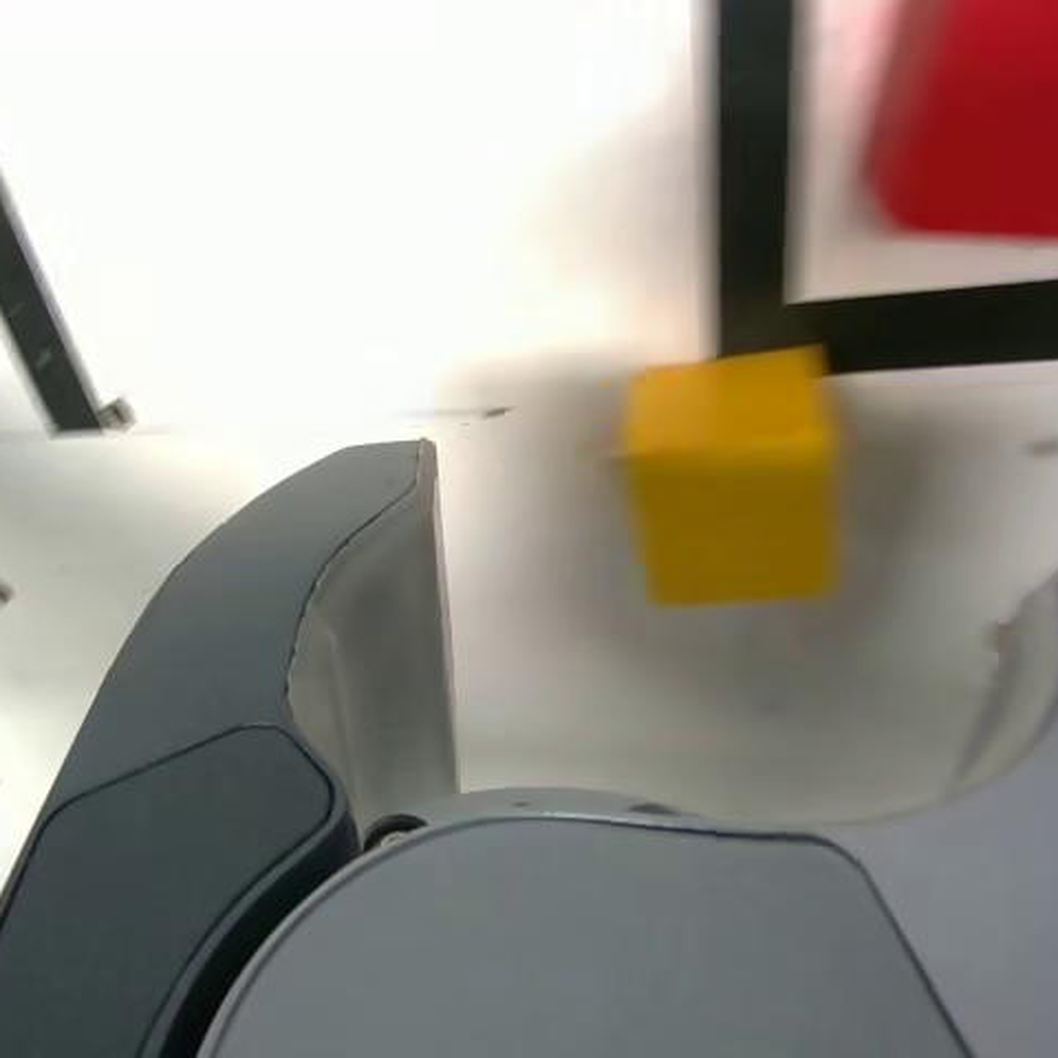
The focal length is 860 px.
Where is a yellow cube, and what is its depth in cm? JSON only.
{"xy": [730, 439], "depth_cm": 16.9}
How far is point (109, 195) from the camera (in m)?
0.21
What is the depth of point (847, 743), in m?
0.26
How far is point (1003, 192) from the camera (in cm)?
13.2
